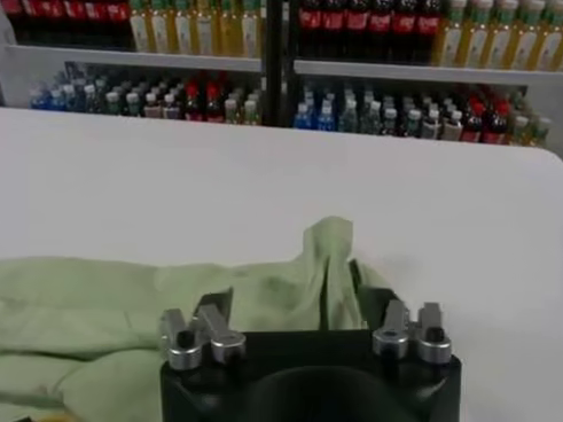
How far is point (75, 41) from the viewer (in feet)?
4.251

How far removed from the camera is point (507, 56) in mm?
1157

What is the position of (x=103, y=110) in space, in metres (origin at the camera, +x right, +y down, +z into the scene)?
(-0.654, -0.368, 1.409)

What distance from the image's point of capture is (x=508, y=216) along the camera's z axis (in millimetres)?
422

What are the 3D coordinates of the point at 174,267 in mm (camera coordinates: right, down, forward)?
(-96, 51, 345)

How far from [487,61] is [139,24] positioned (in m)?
1.114

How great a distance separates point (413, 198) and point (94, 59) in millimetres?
1250

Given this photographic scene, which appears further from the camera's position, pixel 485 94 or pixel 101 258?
pixel 485 94

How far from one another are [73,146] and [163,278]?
309 mm

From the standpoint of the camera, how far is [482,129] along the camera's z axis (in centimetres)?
126.7

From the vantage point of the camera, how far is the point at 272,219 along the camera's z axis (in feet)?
1.341

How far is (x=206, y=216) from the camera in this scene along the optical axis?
1.345 feet

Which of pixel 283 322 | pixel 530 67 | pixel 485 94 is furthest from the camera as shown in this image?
pixel 485 94

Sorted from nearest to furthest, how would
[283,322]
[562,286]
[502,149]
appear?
1. [283,322]
2. [562,286]
3. [502,149]

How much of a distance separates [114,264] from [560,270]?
418mm

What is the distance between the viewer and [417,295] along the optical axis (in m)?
0.326

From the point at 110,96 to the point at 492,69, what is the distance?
4.240 feet

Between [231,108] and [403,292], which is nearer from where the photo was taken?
[403,292]

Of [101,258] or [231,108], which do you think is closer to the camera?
[101,258]

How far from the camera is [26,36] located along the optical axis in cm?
131.5

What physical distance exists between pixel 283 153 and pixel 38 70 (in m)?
1.390

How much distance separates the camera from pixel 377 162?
0.517 meters

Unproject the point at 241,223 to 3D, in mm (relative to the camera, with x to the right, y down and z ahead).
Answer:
(-42, 13, 402)
